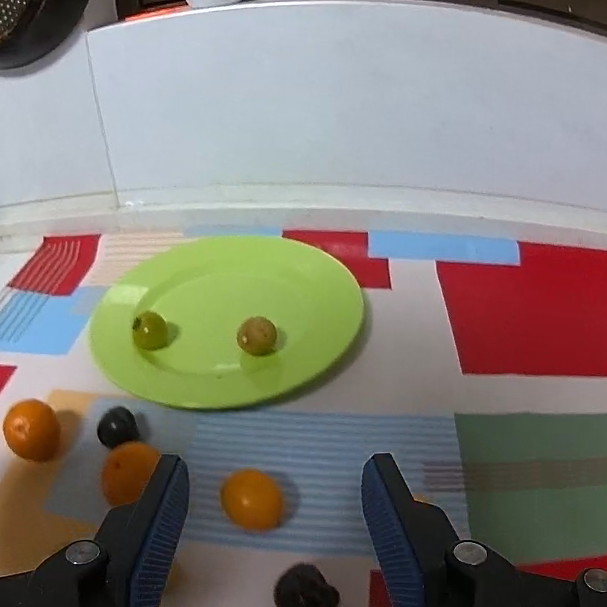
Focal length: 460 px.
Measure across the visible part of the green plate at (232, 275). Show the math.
Actual span ≈ 21.5 cm
Edges: (88, 332), (366, 312)
Span in the image = √((366 - 88)² + (332 - 312)²) = 279 px
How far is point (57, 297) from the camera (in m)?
0.417
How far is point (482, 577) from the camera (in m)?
0.067
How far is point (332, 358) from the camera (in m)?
0.300
